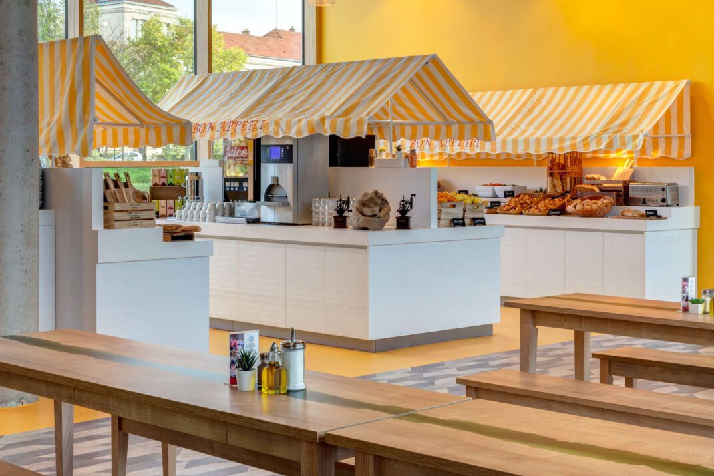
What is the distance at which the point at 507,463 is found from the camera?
276 cm

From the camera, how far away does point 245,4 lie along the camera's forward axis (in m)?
15.1

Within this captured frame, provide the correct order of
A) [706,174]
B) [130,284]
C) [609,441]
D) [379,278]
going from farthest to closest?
[706,174] → [379,278] → [130,284] → [609,441]

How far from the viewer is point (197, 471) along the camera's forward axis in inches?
214

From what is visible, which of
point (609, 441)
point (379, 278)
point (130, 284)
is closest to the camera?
point (609, 441)

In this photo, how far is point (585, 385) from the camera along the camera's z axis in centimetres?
506

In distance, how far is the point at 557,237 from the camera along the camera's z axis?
1178 centimetres

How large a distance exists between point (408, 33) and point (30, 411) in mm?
9302

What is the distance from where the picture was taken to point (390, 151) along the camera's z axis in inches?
525

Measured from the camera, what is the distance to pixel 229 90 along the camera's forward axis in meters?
11.8

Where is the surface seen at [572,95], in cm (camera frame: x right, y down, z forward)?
(247, -164, 1257)

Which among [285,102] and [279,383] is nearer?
[279,383]

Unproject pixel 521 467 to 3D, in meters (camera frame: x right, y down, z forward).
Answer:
(0.40, 0.56, 2.73)

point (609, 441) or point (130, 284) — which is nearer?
point (609, 441)

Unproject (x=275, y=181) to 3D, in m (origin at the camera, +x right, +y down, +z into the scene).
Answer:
(-0.78, -0.54, 10.34)

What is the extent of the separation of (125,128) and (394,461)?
6.11 meters

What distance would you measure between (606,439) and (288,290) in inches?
264

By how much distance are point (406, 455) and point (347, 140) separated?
299 inches

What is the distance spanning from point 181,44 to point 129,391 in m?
11.3

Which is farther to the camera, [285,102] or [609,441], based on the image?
[285,102]

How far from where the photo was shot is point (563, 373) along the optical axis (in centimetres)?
819

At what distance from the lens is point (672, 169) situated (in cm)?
1180

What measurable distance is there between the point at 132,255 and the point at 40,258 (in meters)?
0.62
